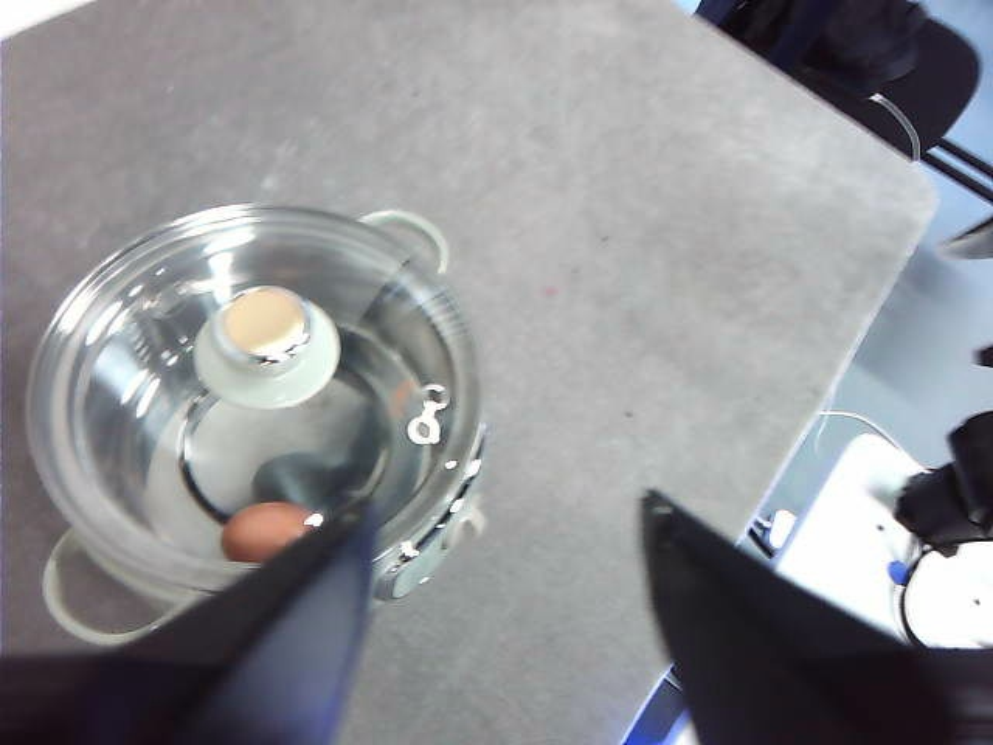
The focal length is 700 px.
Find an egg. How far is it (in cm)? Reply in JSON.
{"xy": [259, 528], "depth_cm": 42.0}
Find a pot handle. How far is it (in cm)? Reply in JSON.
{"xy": [380, 218], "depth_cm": 49.0}
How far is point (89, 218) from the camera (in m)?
0.578
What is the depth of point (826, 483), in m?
0.591
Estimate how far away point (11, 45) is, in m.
0.649
